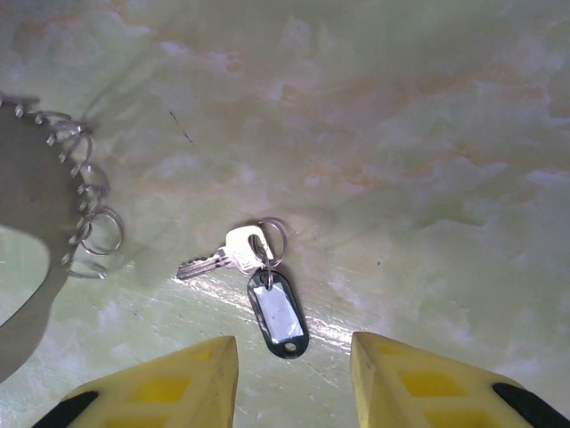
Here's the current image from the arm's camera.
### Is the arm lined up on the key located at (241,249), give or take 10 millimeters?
Nope.

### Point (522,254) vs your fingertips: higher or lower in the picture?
Higher.

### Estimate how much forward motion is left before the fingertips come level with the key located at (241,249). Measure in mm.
80 millimeters.

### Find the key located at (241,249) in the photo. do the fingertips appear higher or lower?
Lower.

